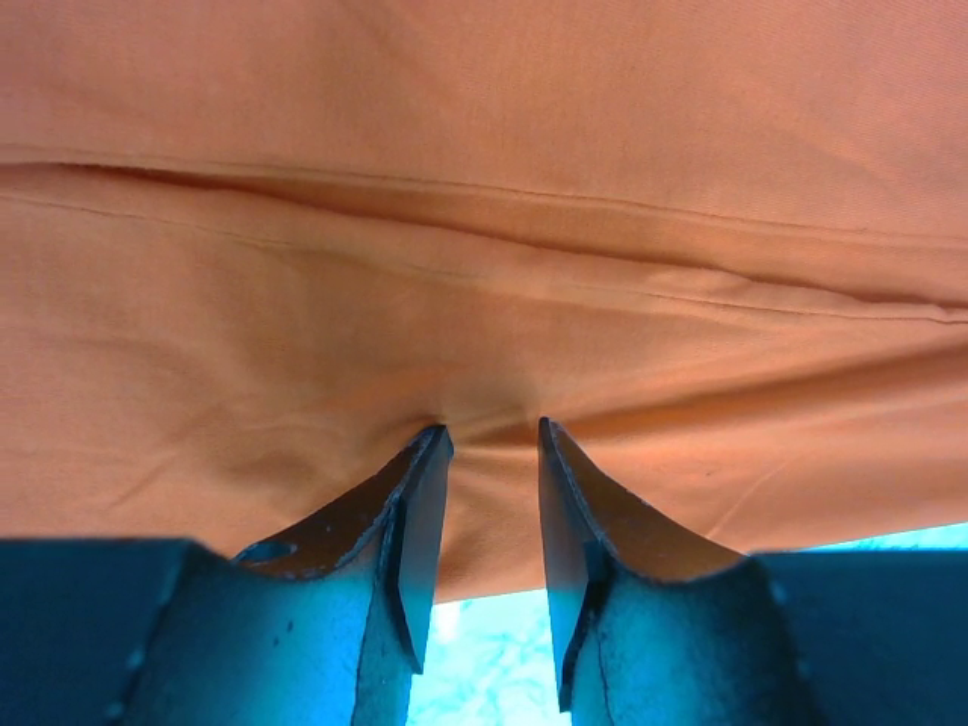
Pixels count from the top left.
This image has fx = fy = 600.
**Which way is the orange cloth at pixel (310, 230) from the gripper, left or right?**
left

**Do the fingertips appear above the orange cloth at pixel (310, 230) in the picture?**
no

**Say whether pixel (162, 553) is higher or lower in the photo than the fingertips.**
lower

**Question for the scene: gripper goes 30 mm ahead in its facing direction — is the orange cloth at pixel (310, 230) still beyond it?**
no

